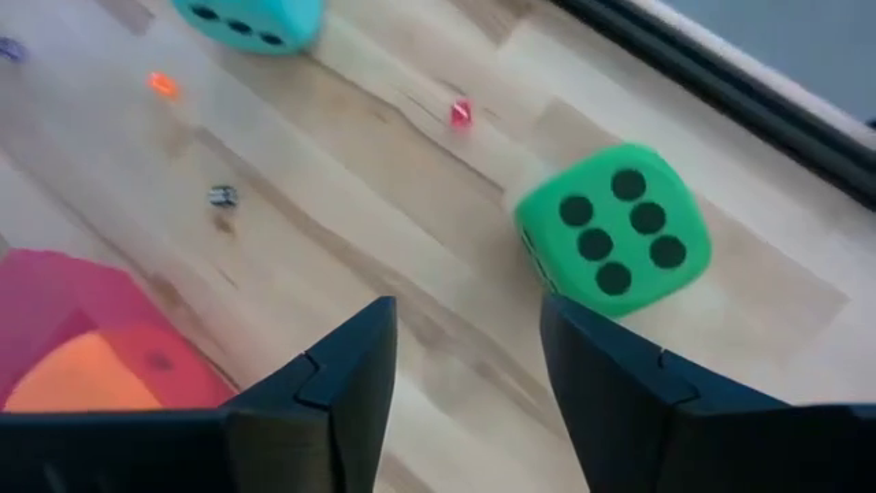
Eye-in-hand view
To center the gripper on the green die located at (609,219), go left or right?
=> Right
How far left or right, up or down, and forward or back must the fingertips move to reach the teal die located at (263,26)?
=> Left: 12.8 cm, up: 8.9 cm and forward: 24.1 cm
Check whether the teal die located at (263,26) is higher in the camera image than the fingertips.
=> Yes
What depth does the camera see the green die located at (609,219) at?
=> About 22.1 cm
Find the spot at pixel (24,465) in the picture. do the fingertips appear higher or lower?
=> Higher
